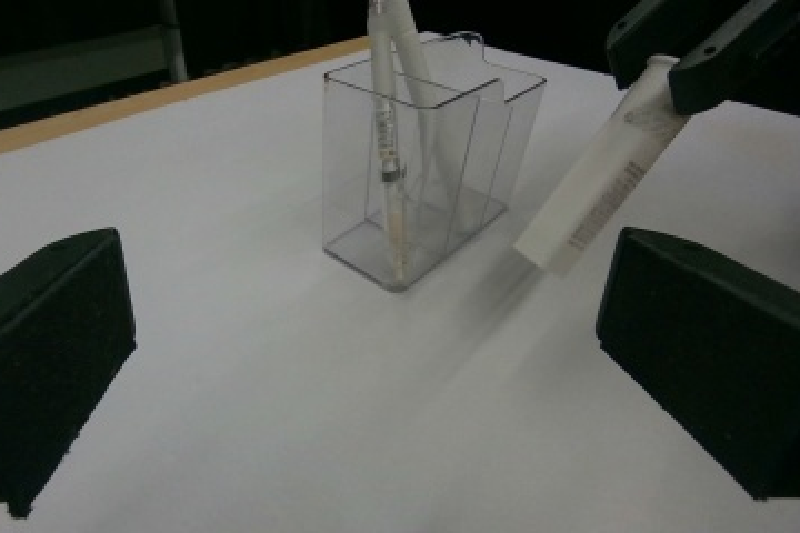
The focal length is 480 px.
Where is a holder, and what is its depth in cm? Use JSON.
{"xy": [463, 134], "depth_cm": 22.5}
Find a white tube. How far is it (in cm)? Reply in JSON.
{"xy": [636, 134], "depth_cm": 18.4}
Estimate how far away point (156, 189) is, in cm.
34.1
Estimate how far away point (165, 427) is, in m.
0.20
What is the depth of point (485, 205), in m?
0.29
